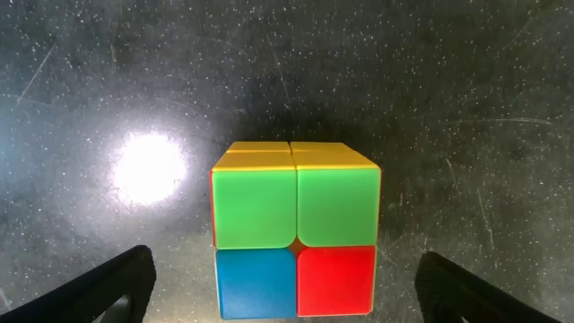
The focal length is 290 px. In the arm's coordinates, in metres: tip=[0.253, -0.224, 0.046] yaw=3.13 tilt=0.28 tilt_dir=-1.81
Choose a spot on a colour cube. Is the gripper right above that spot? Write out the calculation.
Colour cube: at (294, 242)
Where the gripper would land: (286, 254)
Gap right in the image: about 0.002 m
Gap up in the image: about 0.009 m
Image right, in the arm's axes = (cos(yaw), sin(yaw)) = (cos(3.13), sin(3.13)) = (-1.000, 0.012)
Image up, in the arm's axes = (-sin(yaw), cos(yaw)) = (-0.012, -1.000)
Move = gap right * image right + gap up * image up = 0.002 * (-1.000, 0.012) + 0.009 * (-0.012, -1.000) = (-0.002, -0.009) m
Target = tip + move = (0.253, -0.224) + (-0.002, -0.009) = (0.251, -0.233) m
Length of the move = sqrt((-0.002)^2 + (-0.009)^2) = 0.009 m
Lined up (within 0.02 m)? 0.009 < 0.02, so yes
